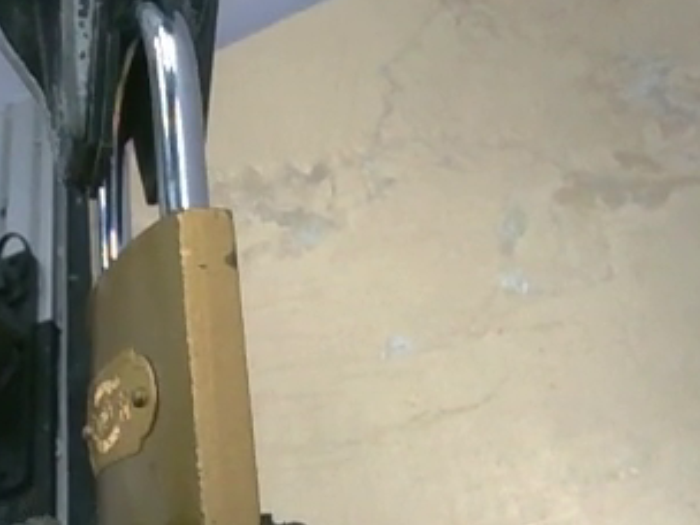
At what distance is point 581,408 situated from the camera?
0.490 m

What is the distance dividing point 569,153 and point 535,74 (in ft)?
0.247

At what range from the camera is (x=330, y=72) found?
28.34 inches

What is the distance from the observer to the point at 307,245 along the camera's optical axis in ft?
2.031

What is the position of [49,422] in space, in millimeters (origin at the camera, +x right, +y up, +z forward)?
(-184, -98, 588)

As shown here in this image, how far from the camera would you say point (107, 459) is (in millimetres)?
161

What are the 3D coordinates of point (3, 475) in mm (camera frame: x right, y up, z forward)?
(-206, -126, 564)

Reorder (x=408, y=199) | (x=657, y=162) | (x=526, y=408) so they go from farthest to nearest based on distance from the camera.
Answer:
(x=408, y=199), (x=657, y=162), (x=526, y=408)

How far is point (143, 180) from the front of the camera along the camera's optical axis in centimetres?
17.9

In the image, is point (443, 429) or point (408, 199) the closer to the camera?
point (443, 429)

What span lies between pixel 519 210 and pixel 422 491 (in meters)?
0.177

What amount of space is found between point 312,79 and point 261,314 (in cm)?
20.5

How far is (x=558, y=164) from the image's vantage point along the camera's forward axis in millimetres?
595

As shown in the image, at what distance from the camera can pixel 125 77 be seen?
0.597 ft

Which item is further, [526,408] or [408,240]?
[408,240]

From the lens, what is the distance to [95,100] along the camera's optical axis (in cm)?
17.6

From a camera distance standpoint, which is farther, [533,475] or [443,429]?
[443,429]

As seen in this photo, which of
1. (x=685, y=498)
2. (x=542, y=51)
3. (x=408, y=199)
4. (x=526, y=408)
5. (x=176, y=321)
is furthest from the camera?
(x=542, y=51)

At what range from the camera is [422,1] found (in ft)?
2.413

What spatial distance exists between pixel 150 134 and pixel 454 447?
1.135 feet

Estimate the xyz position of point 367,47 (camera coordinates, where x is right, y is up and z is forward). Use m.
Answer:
(0.009, 0.150, 0.724)

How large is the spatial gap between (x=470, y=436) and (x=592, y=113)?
0.217 m

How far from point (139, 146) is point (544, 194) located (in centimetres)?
42.7
